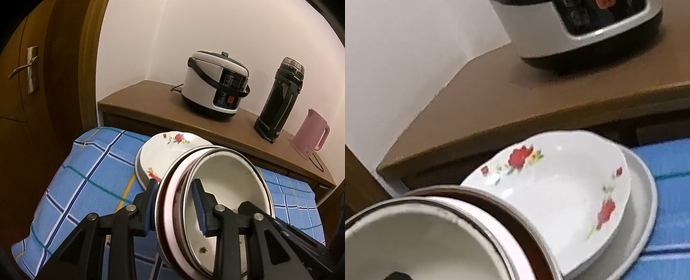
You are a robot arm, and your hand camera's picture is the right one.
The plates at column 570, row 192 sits 0.282 meters from the camera.
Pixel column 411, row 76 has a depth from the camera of 0.605 meters.
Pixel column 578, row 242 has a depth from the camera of 0.223 meters.
